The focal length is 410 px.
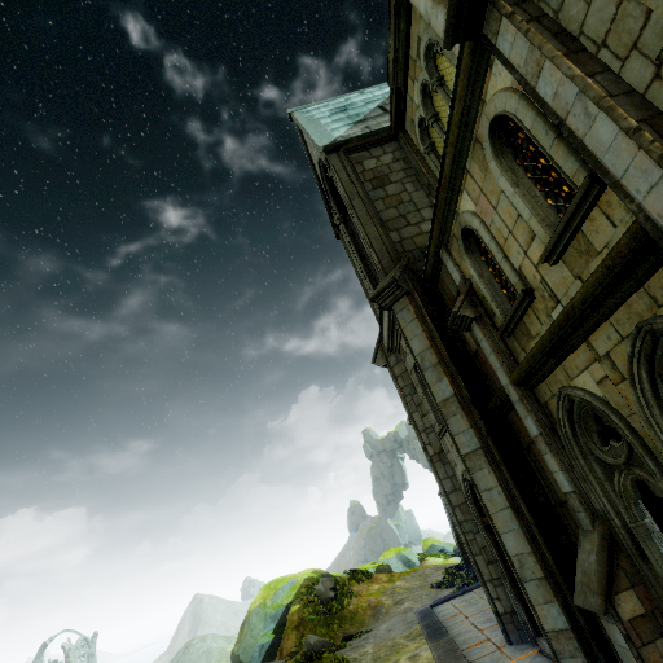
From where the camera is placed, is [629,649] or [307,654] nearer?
[629,649]

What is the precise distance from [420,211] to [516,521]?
8226 mm

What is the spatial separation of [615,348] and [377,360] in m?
9.43

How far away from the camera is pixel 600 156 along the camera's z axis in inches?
152

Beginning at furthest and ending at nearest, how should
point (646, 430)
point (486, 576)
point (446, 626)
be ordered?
1. point (446, 626)
2. point (486, 576)
3. point (646, 430)

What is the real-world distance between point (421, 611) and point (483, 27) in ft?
65.3

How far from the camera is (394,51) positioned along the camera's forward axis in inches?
424

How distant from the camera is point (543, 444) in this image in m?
7.09

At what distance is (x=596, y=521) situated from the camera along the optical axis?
637 cm

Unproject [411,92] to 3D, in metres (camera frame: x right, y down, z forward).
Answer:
(2.24, -6.64, 11.42)

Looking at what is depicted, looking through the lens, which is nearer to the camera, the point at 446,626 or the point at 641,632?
the point at 641,632

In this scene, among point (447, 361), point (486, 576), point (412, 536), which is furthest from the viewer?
point (412, 536)

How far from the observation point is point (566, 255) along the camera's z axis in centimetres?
527

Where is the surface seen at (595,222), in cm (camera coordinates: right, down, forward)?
(300, -124, 460)

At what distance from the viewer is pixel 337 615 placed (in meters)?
20.7

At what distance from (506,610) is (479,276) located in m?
8.58

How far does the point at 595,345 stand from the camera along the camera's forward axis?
527cm

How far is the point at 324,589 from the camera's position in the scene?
883 inches

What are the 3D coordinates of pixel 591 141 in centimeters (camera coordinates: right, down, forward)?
(251, -183, 390)

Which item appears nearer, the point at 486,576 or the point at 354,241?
the point at 486,576

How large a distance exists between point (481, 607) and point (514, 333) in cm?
1238

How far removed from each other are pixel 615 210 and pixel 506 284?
309cm

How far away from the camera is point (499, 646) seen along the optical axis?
10322mm
